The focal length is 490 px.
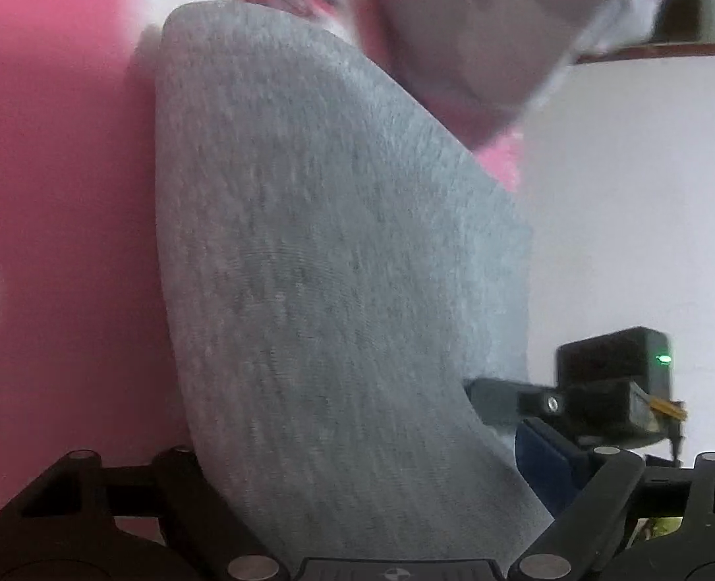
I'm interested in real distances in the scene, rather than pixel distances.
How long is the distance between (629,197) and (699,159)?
299mm

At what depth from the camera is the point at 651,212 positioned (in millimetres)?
1319

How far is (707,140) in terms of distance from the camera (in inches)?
50.95

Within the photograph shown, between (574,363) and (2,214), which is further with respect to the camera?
(574,363)

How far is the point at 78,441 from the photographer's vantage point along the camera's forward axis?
0.130 m

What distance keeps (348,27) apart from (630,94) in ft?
5.455

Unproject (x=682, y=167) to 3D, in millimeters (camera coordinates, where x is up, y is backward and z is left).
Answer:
(410, -1313, -1035)

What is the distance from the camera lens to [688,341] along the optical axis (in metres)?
1.131

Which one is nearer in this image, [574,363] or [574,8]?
[574,8]

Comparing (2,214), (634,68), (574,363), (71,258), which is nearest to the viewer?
(2,214)

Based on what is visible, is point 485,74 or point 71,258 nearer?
point 71,258

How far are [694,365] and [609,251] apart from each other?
0.434m

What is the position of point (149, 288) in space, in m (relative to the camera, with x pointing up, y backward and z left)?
(0.001, -0.161, 0.072)

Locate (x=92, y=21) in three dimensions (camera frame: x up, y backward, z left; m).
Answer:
(0.096, -0.139, 0.096)

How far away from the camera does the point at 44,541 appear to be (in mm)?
59

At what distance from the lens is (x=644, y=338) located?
0.225m

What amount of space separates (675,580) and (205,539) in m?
0.070

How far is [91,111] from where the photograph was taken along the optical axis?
0.141 metres

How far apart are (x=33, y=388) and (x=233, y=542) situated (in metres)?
0.093

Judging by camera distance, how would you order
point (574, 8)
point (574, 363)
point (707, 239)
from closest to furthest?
point (574, 8)
point (574, 363)
point (707, 239)

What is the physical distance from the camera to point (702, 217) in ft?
4.017

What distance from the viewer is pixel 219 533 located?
0.069 meters

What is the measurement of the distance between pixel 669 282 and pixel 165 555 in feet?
4.850
